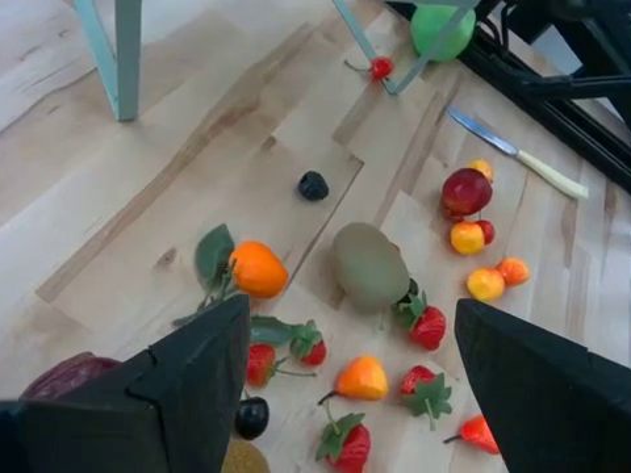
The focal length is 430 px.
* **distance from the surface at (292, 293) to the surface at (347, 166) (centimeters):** 15
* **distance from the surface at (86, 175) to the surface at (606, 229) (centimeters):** 60
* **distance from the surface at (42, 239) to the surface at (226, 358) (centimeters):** 25
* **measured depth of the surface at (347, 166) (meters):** 0.41
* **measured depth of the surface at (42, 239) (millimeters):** 273
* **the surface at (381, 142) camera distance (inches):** 18
